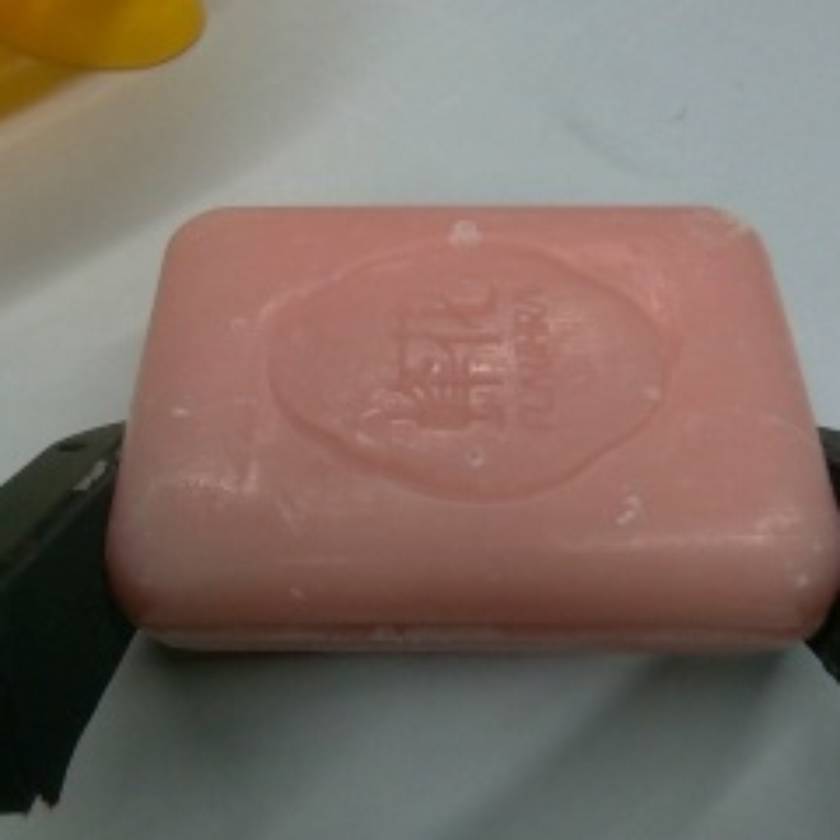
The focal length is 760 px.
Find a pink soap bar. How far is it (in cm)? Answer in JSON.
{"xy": [474, 428], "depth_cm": 7.5}
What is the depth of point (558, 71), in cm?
14.5
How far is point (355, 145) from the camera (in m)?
0.14
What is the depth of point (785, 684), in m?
0.10
